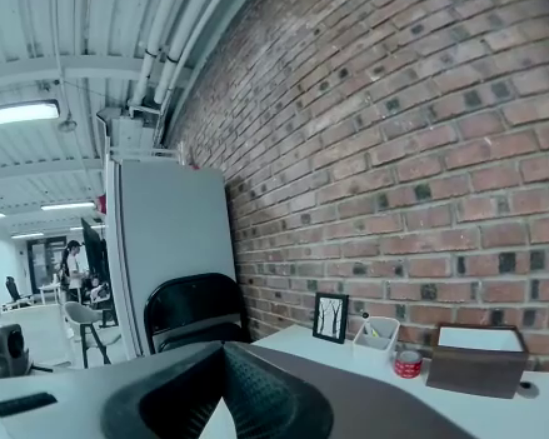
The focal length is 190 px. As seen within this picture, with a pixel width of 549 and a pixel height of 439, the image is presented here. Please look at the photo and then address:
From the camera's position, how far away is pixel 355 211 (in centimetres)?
55.4

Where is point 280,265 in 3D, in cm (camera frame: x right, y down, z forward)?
(2.9, 18.6, 75.8)

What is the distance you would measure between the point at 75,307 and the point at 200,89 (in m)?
2.153

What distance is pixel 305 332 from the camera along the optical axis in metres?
0.612

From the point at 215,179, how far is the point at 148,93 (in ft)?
4.418

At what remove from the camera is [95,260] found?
159.4 cm

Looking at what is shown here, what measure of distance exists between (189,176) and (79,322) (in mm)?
1535

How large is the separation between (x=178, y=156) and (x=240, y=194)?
2.761ft

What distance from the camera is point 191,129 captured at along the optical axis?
1.431 metres

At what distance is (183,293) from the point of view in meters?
0.630

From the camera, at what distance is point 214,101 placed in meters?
1.143

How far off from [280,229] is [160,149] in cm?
120.6

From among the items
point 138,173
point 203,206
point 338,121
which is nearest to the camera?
point 338,121

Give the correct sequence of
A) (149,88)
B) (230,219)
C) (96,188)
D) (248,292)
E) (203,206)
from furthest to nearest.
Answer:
(96,188) > (149,88) > (230,219) > (248,292) > (203,206)

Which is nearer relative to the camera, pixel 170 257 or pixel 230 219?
pixel 170 257

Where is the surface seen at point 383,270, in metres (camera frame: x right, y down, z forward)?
(0.300, 0.127, 0.489)

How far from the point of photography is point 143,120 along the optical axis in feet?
5.367

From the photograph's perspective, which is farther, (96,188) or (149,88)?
(96,188)

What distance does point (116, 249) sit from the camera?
0.533 m

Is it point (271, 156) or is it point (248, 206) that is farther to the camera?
point (248, 206)

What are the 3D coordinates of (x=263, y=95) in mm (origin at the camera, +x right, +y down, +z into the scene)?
(-29, -562, 813)

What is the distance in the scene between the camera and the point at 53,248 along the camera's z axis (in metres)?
2.500

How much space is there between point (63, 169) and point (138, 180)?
2.881m
